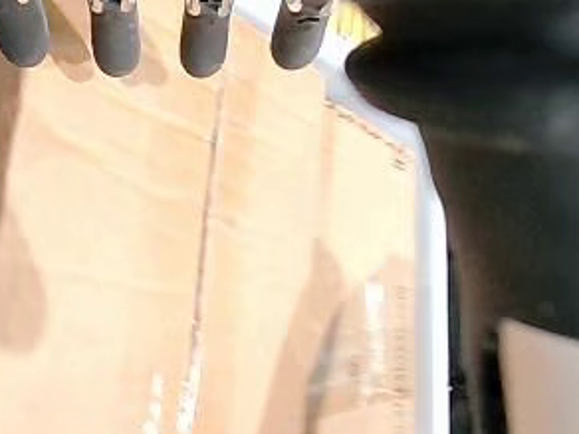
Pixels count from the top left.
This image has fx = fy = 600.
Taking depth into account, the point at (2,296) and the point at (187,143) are 0.07 m apart.
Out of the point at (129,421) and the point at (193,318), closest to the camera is the point at (129,421).
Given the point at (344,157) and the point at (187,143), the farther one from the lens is the point at (344,157).
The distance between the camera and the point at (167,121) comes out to 0.17 m.
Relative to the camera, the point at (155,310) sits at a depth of 0.16 m.
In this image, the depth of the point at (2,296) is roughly 0.12 m.
